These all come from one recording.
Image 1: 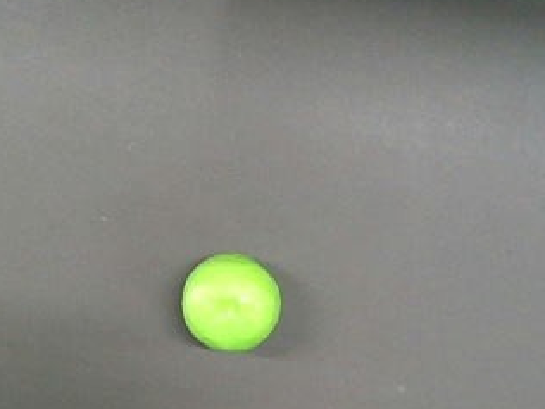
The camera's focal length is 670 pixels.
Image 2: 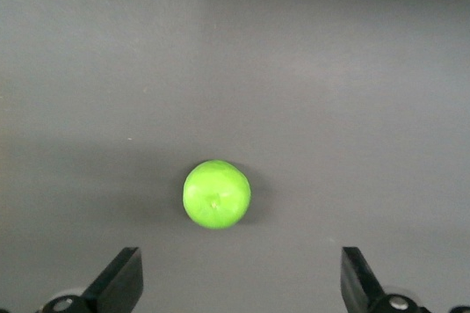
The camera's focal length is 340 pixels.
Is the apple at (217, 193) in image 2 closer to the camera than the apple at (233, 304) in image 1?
yes

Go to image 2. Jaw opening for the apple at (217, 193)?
roughly 7.8 cm

